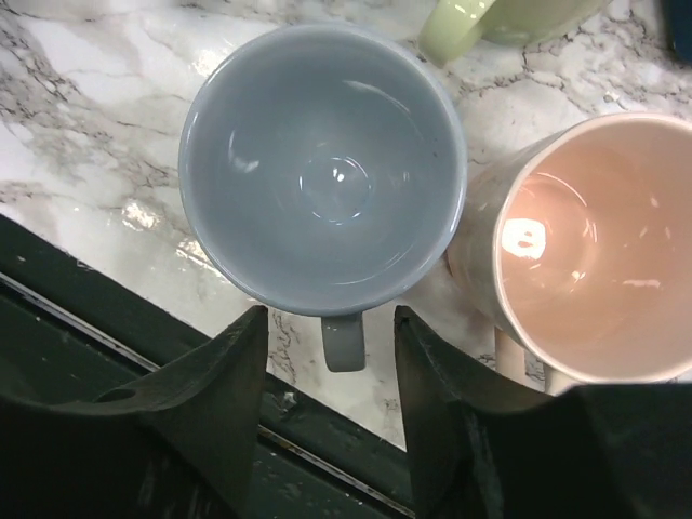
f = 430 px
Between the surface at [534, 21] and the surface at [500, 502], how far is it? They're about 18.8 cm apart.
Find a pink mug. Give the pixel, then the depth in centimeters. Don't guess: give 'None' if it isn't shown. [589, 243], 21.8 cm
